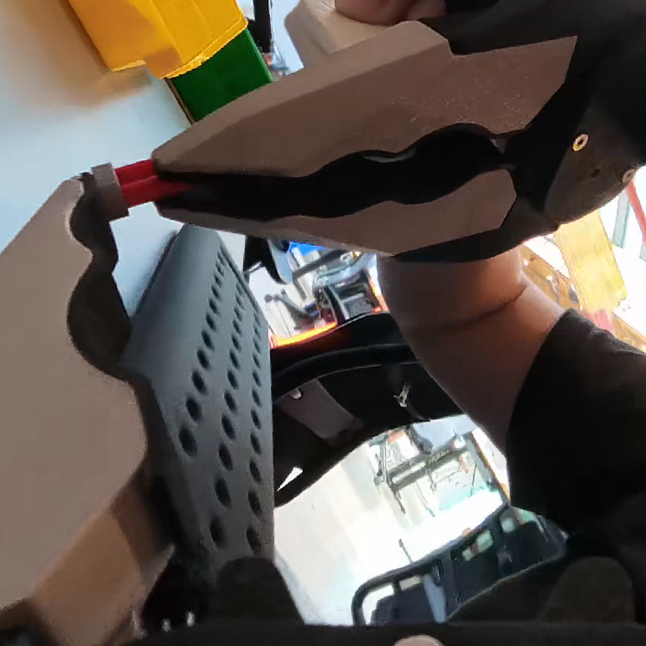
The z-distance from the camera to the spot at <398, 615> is 1.968 meters.
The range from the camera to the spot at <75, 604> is 0.073 meters.
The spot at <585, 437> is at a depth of 0.378 meters.
